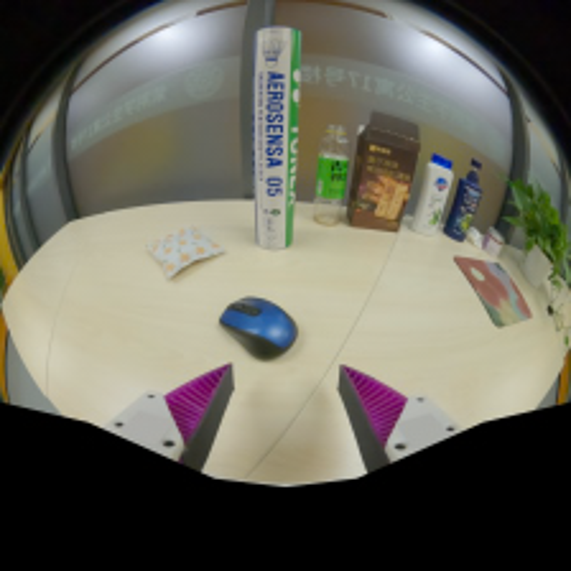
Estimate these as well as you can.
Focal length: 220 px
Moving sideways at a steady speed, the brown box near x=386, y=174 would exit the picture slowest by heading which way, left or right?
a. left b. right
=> a. left
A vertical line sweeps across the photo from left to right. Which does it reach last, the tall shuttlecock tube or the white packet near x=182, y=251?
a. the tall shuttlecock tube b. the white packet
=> a. the tall shuttlecock tube
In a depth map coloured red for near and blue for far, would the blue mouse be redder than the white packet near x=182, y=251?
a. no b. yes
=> b. yes
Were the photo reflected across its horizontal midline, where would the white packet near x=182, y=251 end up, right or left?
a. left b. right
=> a. left
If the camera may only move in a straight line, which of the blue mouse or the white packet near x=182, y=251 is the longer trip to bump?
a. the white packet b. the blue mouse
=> a. the white packet
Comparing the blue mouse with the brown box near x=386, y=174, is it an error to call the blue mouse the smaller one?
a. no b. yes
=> a. no
